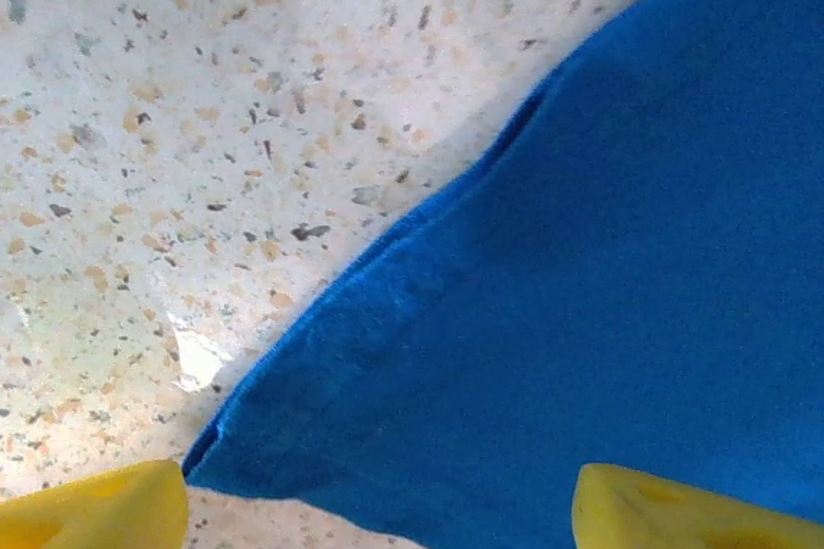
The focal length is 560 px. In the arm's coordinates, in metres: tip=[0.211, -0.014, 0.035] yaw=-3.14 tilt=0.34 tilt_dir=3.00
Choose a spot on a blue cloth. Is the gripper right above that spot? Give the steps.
Blue cloth: pixel (609, 296)
Going straight down, the gripper lands at: (338, 396)
Error right in the image ≈ 0.062 m
Error up in the image ≈ 0.013 m
Image right, in the arm's axes = (cos(yaw), sin(yaw)) = (cos(-3.14), sin(-3.14)) = (-1.000, -0.002)
Image up, in the arm's axes = (-sin(yaw), cos(yaw)) = (0.002, -1.000)
Move = error right × image right + error up × image up = 0.062 × (-1.000, -0.002) + 0.013 × (0.002, -1.000) = (-0.062, -0.013) m
Goal = tip + move = (0.211, -0.014) + (-0.062, -0.013) = (0.149, -0.027) m
Distance to move = √((-0.062)² + (-0.013)²) = 0.063 m
Lined up (within 0.02 m)? 0.063 ≥ 0.02, so no
